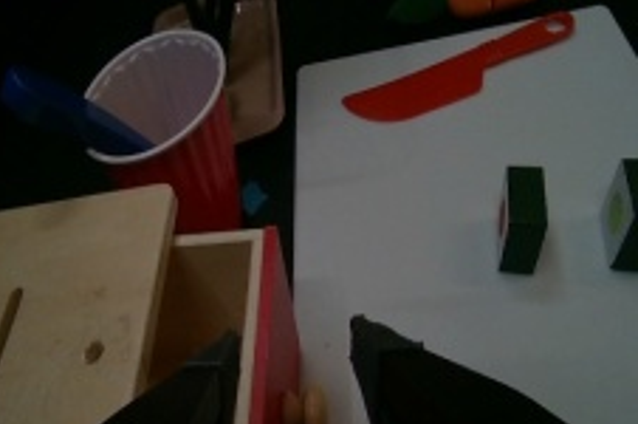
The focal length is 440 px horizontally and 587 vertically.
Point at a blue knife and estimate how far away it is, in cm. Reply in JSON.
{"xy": [40, 100], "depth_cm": 20.5}
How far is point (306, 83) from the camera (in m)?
0.384
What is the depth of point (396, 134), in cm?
33.2
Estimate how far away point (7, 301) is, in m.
0.202
